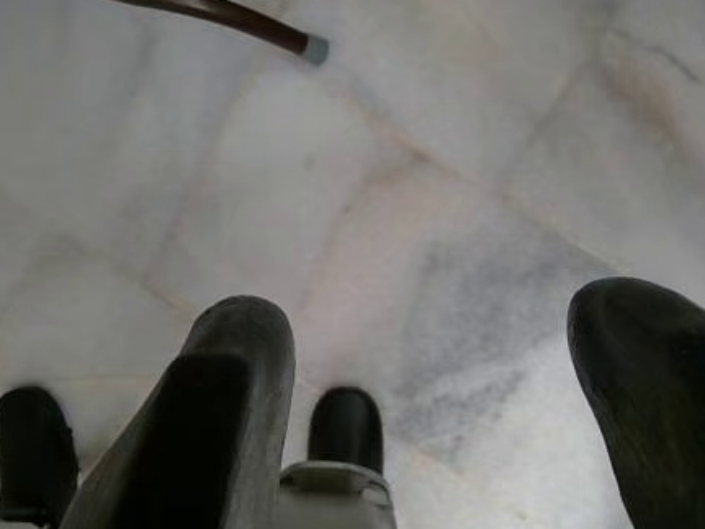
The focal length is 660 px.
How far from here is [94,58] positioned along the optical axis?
0.673 meters

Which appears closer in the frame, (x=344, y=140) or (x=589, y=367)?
(x=589, y=367)

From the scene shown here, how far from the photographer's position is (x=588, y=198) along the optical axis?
2.143ft

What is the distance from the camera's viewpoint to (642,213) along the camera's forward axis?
0.652 metres

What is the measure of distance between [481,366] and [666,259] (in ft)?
0.689

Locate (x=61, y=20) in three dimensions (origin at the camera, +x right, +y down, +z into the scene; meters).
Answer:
(-0.300, -0.251, 0.677)

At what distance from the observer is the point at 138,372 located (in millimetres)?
651

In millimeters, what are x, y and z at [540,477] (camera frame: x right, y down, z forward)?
(182, 206, 635)

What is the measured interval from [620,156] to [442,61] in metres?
0.201

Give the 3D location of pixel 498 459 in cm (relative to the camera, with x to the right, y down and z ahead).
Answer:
(14.1, 18.9, 63.7)

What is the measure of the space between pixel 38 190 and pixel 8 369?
7.17 inches

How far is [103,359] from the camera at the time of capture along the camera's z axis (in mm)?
653

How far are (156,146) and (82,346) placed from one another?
0.214 m

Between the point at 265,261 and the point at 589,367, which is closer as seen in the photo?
the point at 589,367

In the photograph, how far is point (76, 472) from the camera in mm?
634

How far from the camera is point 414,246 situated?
0.653 m

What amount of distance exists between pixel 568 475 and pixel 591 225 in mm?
245

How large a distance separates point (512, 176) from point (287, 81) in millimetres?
245

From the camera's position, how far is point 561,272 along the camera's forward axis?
0.648 meters

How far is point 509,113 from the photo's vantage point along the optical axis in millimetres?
660

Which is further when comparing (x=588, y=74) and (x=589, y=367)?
(x=588, y=74)
